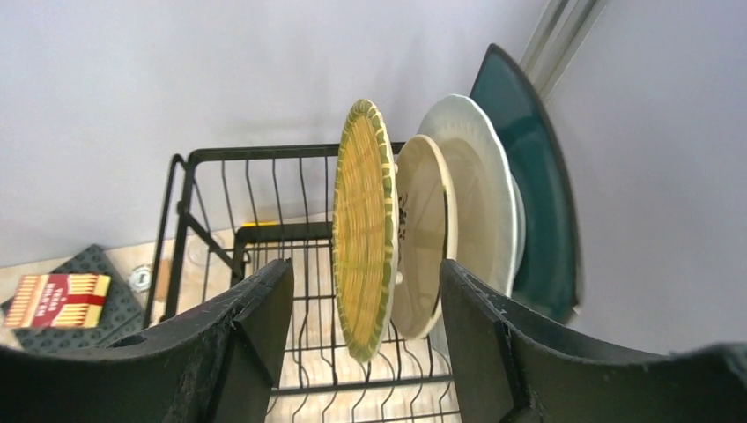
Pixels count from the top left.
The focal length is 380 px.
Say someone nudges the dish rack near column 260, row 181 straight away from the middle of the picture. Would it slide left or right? left
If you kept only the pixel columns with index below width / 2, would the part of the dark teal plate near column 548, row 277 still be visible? no
